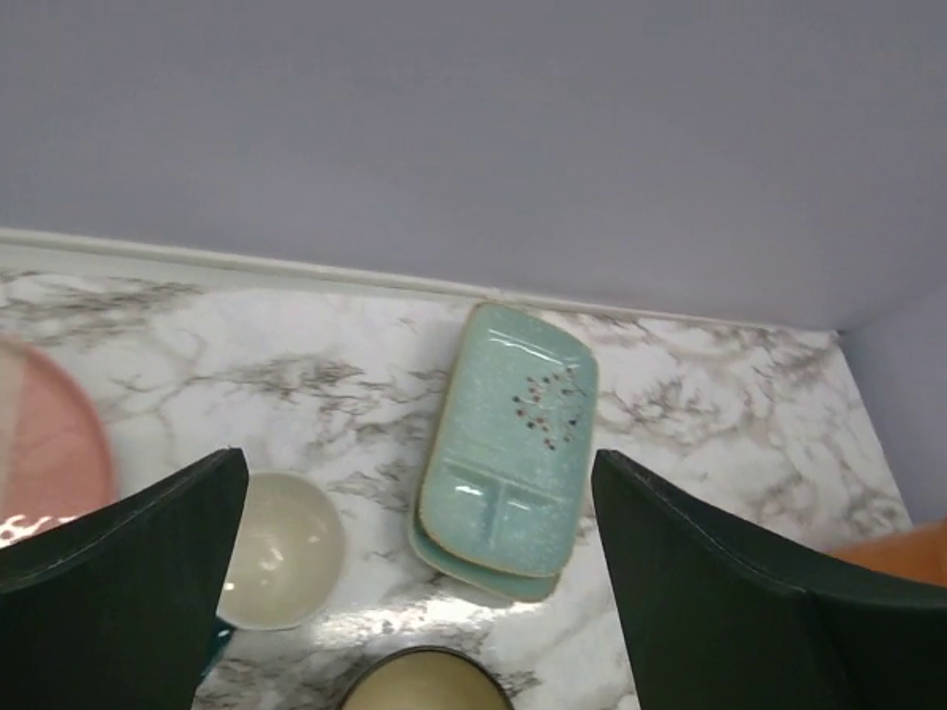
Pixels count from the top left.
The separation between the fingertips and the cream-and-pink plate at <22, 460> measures 33.2 centimetres.
